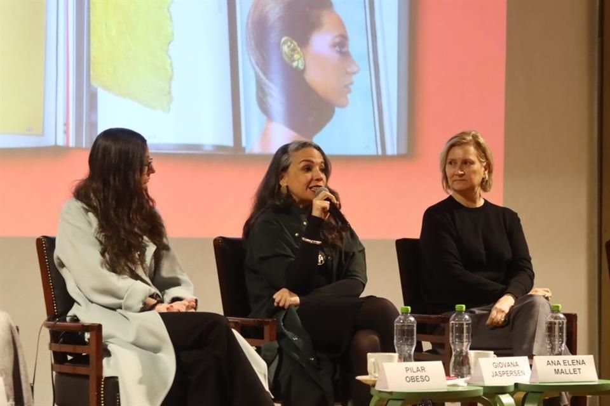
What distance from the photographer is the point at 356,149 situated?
9320 millimetres

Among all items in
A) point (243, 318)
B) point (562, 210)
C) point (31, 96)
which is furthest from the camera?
point (562, 210)

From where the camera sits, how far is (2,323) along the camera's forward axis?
6328 millimetres

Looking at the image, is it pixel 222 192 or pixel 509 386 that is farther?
pixel 222 192

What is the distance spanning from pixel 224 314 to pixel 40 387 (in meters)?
2.16

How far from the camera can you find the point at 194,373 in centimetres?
578

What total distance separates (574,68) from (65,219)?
4458 millimetres

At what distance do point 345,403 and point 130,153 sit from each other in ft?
3.70

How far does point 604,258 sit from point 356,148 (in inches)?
64.8

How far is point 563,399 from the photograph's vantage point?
6.61 meters

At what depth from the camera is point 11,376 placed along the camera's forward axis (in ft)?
20.7

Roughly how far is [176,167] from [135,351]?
3152 mm

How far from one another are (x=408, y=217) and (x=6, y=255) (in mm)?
2077

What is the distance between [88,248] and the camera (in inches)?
243

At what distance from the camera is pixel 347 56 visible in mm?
9250

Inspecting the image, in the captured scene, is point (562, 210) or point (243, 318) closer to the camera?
point (243, 318)

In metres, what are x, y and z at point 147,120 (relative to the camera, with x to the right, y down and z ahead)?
(-0.72, -0.38, 8.72)

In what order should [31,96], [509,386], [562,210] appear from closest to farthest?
[509,386] < [31,96] < [562,210]

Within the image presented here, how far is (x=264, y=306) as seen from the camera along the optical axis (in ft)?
22.7

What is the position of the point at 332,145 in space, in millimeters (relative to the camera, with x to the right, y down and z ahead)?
(135, -281, 9273)

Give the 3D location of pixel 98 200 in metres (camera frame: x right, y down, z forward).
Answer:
(-0.69, -0.01, 6.39)

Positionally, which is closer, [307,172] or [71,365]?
[71,365]

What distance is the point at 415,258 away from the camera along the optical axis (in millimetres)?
7852
